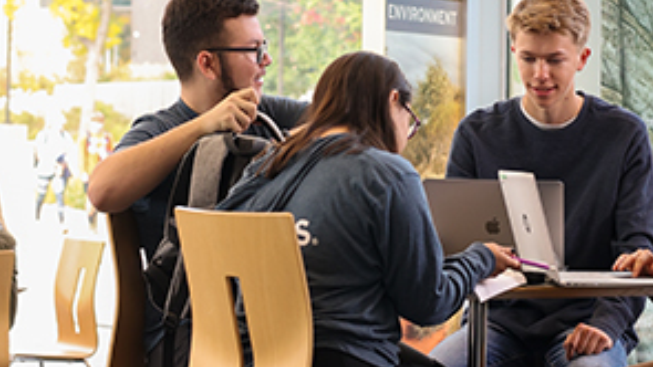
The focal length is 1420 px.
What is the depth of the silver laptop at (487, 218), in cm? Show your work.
Edge pixels: (432, 218), (563, 221)
Actual span ≈ 25.7 cm
Span in pixels = √((563 − 432)² + (221 − 218)²) = 131 px
Depth = focal length × actual span / span in pixels = 1420 × 25.7 / 131 = 278.6 cm
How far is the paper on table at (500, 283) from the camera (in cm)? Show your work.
Edge pixels: (475, 295), (523, 273)
Actual span ≈ 9.2 cm
Span in pixels = √((523 − 475)² + (295 − 273)²) = 53 px
Depth = focal length × actual span / span in pixels = 1420 × 9.2 / 53 = 246.5 cm
